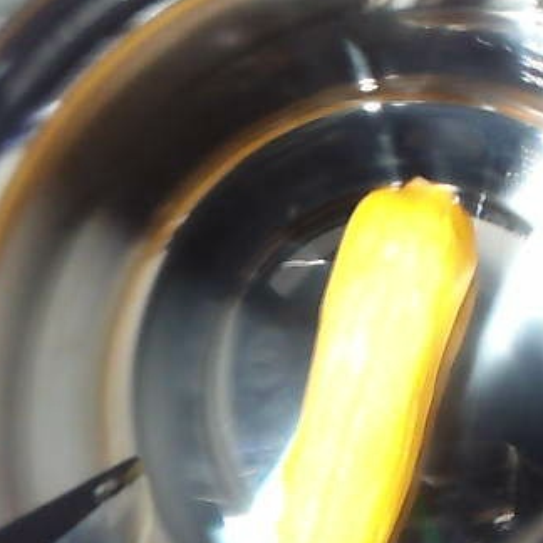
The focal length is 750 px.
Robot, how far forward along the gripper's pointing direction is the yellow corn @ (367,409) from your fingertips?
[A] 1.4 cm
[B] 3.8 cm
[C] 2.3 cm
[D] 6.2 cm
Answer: D
